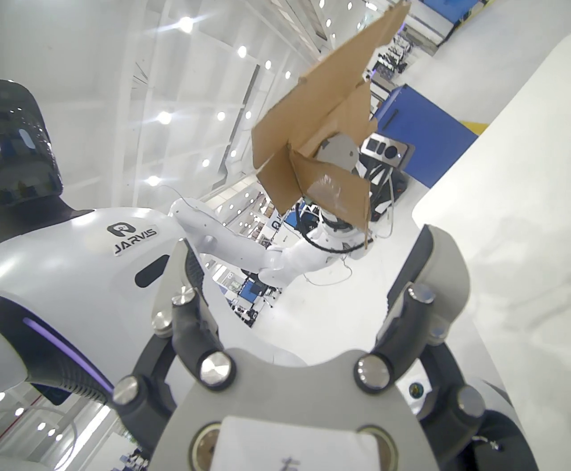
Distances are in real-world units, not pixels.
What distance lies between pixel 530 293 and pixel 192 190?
6822 millimetres

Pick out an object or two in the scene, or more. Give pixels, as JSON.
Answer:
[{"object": "carton", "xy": [320, 101]}]

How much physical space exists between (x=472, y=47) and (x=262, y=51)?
14.635 ft

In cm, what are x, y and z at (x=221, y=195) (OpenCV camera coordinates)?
(-222.6, -98.0, 682.8)

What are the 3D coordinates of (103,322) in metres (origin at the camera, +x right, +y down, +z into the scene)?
(-0.233, 0.119, 0.246)

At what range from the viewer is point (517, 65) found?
5.682 ft

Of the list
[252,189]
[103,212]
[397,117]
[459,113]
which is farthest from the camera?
[252,189]

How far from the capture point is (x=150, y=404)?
60 millimetres

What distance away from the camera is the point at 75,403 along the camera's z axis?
345.8cm

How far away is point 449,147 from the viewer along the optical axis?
1.335 metres

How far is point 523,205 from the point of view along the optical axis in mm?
362

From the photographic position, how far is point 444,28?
411.7cm

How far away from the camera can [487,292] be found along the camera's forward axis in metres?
0.337

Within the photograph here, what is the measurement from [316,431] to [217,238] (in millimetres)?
537

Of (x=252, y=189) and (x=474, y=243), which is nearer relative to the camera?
(x=474, y=243)

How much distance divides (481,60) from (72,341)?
13.351 ft

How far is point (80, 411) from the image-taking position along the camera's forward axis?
3436 mm

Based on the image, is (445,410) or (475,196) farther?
(475,196)
